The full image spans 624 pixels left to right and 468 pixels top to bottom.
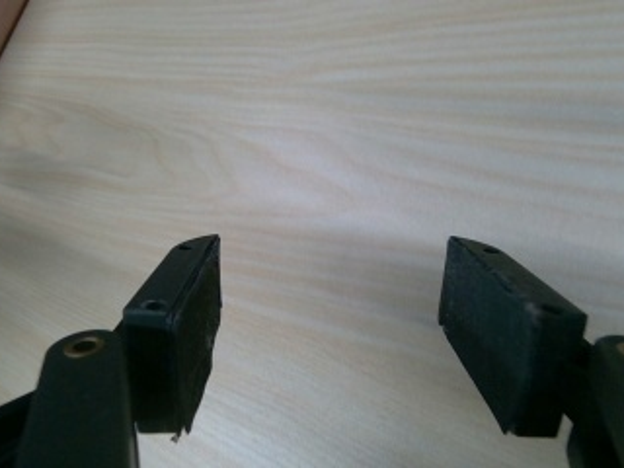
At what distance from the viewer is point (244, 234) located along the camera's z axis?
0.179m

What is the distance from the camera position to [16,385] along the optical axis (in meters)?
0.208

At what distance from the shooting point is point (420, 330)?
0.140 meters

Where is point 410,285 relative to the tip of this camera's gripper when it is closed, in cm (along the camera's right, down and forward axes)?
(3.0, 1.1, 3.3)

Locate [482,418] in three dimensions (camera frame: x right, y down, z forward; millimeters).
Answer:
(50, 54, 126)

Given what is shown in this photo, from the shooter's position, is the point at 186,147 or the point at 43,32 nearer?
the point at 186,147

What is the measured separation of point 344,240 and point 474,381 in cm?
8.0

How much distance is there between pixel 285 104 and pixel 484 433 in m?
0.149

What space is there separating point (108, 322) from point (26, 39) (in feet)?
0.867

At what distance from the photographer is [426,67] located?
169mm

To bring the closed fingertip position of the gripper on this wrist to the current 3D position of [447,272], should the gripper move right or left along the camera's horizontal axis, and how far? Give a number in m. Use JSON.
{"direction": "right", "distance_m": 0.030}

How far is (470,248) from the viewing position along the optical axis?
0.093 m

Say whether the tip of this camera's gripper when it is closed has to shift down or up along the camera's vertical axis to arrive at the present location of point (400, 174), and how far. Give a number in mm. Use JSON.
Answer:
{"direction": "up", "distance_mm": 29}

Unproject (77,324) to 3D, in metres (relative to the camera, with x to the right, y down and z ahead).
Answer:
(-0.116, 0.045, 0.203)

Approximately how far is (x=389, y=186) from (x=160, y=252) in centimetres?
10.9

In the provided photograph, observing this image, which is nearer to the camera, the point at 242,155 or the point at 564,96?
the point at 564,96

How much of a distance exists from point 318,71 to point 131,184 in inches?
4.41

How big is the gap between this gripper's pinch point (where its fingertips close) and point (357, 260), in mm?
46

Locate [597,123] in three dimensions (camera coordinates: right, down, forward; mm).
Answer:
(90, -35, 138)

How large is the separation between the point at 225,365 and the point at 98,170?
5.55 inches

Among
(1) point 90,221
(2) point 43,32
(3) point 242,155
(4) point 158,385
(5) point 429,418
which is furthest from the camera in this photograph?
(2) point 43,32

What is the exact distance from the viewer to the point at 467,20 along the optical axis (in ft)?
0.552

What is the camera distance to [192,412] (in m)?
0.075

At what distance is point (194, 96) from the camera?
0.219m

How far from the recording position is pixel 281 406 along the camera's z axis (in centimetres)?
15.0

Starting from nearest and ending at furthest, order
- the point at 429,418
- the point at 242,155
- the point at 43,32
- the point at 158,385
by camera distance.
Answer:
1. the point at 158,385
2. the point at 429,418
3. the point at 242,155
4. the point at 43,32

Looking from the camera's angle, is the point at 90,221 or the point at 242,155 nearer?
the point at 242,155
